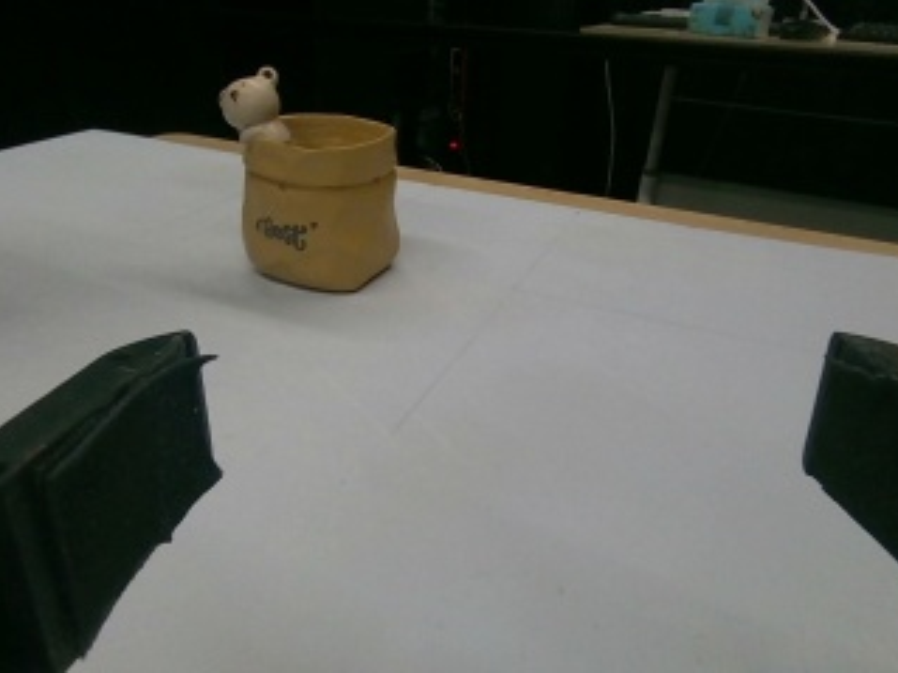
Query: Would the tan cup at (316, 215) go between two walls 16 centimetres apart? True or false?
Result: true
